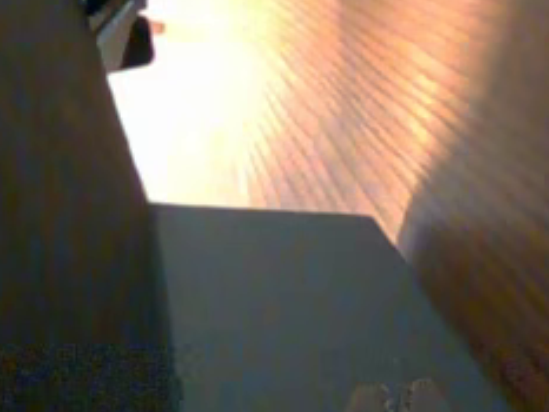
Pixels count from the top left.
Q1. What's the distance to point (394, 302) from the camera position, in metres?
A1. 0.228

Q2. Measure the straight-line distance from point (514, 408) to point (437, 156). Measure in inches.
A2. 3.5

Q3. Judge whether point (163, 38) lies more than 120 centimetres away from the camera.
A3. No

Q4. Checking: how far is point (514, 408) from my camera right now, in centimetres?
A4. 19.9

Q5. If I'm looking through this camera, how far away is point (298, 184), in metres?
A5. 0.395

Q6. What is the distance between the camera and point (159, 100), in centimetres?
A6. 93.0

